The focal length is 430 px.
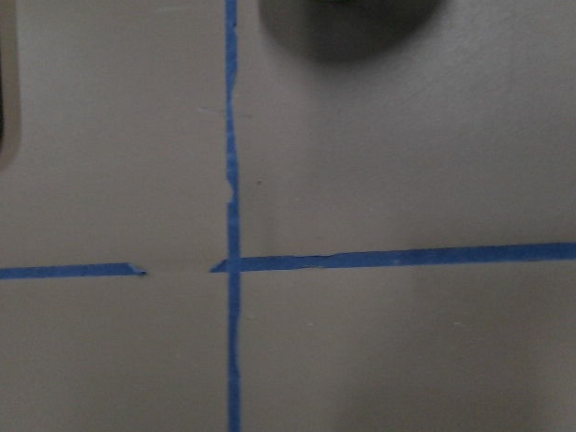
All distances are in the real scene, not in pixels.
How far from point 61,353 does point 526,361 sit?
344 millimetres

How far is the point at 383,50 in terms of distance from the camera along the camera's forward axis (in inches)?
11.35

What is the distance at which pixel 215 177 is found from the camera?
1.055ft

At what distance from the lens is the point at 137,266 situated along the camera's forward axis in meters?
0.339

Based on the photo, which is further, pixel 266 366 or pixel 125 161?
pixel 125 161

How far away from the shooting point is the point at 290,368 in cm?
29.4

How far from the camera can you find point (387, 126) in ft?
0.933

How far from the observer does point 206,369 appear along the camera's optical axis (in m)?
0.314

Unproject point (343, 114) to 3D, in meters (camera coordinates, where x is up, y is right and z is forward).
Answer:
(0.069, 0.037, 0.294)

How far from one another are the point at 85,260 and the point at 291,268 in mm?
177

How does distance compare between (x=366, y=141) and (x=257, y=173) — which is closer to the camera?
(x=366, y=141)

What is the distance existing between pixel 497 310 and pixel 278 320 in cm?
13.9

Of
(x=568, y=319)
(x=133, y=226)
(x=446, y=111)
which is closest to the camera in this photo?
(x=568, y=319)

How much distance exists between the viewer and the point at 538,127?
25.6 centimetres

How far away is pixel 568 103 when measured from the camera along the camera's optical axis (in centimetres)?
25.2

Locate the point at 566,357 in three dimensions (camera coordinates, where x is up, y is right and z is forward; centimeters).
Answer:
(-8.0, 15.8, 24.4)

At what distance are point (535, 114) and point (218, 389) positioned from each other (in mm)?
275

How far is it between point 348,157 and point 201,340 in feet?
0.552

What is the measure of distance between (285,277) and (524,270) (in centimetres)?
14.8

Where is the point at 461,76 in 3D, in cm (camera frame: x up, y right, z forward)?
(8.8, 10.9, 27.2)

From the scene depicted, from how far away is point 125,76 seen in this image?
354 mm

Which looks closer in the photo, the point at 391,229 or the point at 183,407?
the point at 391,229

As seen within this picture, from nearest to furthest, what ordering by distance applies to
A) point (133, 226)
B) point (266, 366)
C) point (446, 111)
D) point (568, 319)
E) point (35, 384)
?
1. point (568, 319)
2. point (446, 111)
3. point (266, 366)
4. point (133, 226)
5. point (35, 384)
